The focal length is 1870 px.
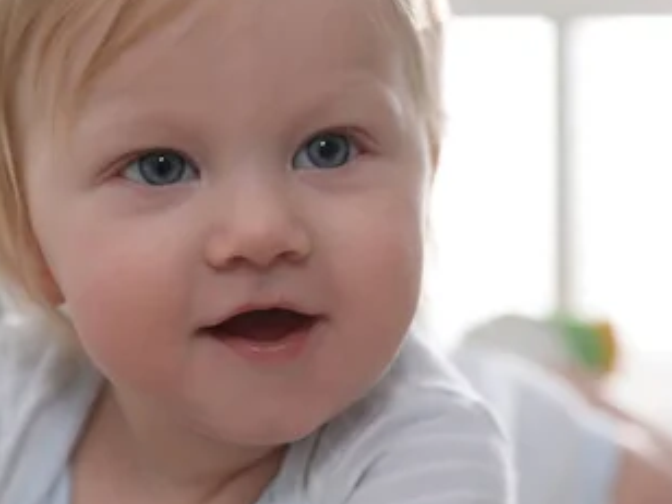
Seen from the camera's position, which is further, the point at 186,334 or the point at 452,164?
the point at 452,164

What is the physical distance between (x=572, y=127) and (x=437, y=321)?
95 centimetres

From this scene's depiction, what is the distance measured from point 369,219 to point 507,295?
6.32 ft

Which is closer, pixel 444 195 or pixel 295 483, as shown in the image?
pixel 295 483

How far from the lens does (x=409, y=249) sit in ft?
2.27

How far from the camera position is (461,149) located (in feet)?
8.30

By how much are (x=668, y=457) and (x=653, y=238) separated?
1.57 meters

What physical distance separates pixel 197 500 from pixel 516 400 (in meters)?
0.31

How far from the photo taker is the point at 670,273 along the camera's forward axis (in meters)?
2.72

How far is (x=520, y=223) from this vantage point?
2654 mm

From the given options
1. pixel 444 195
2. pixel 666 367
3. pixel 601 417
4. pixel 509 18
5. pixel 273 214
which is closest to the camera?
pixel 273 214

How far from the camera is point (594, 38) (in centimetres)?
268

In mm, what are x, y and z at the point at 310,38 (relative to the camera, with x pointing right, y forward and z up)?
(-9, 666, 76)

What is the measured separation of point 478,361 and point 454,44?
1324mm

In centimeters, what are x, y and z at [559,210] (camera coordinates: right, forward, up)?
(19, 155, 3)

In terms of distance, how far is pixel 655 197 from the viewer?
267cm

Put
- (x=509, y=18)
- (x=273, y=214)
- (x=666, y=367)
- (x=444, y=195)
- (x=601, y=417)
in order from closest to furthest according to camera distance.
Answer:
(x=273, y=214) < (x=601, y=417) < (x=509, y=18) < (x=444, y=195) < (x=666, y=367)

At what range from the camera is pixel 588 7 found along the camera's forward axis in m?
1.52

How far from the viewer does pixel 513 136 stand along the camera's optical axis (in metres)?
2.59

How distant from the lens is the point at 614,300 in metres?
2.69

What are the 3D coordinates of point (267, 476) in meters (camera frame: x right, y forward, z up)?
(-0.03, 0.79, -0.10)

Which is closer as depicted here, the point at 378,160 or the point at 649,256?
the point at 378,160

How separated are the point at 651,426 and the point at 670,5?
0.46 metres
